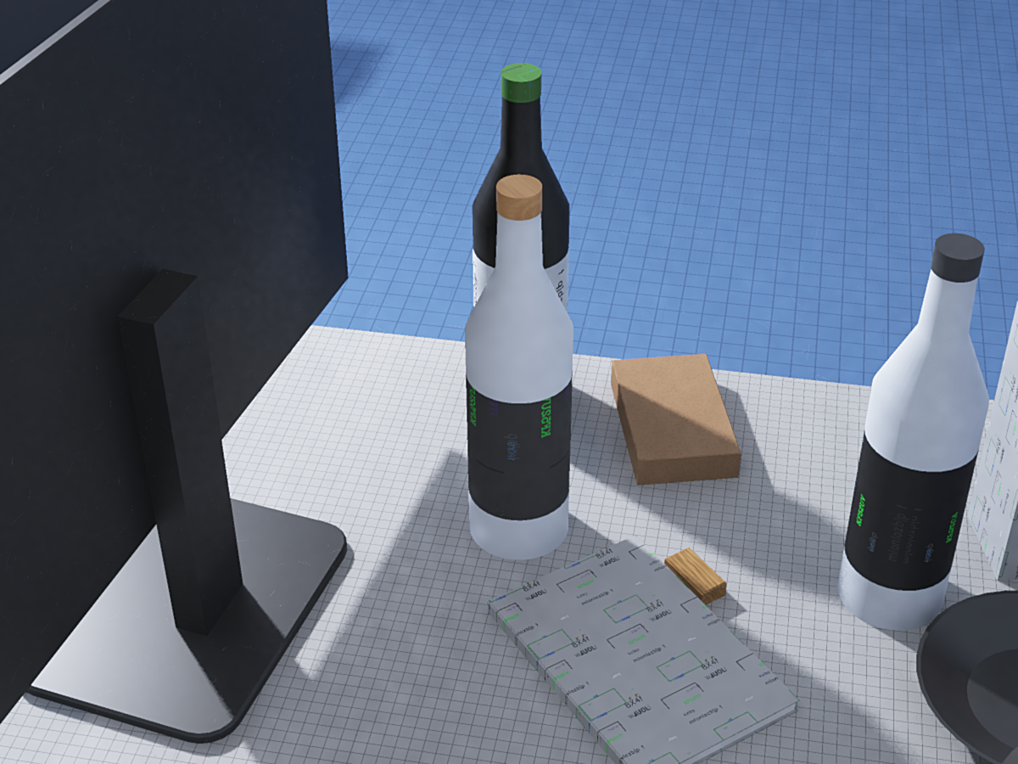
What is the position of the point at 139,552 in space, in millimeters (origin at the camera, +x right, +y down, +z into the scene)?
(-275, 127, 1195)

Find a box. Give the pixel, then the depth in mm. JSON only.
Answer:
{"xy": [674, 419], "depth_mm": 1290}

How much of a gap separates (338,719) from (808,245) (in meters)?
2.03

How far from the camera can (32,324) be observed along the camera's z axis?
2.910 feet

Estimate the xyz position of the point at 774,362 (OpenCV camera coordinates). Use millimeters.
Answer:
(441, -33, 2660)

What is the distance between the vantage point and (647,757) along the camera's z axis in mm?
1040

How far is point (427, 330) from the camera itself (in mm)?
2733

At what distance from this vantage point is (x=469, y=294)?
110.91 inches

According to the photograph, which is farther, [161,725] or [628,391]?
[628,391]

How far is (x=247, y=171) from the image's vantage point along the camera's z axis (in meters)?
1.10

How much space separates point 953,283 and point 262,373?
1.647ft

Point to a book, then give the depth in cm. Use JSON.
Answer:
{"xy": [641, 658], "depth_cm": 110.8}

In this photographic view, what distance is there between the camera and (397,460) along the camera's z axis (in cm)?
129.2

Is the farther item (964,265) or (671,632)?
(671,632)

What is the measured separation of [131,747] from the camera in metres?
1.06

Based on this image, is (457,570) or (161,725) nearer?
(161,725)

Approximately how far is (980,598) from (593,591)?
0.898 feet

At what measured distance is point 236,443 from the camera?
4.298 ft

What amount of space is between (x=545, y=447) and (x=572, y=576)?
10.2cm
